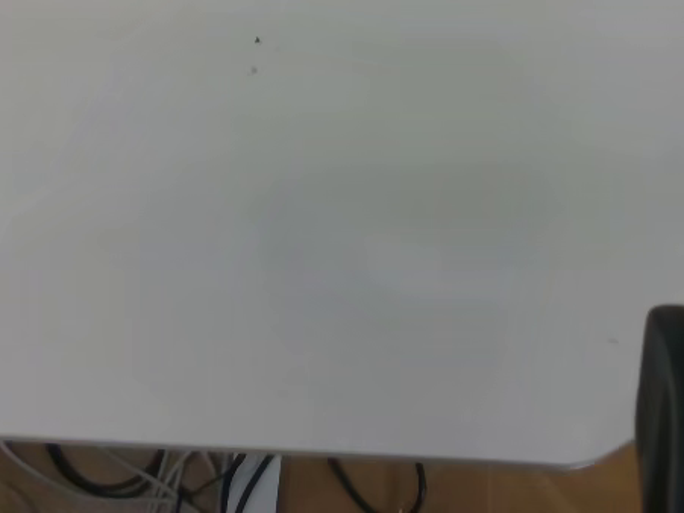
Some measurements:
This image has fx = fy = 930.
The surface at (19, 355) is zero centimetres above the table.
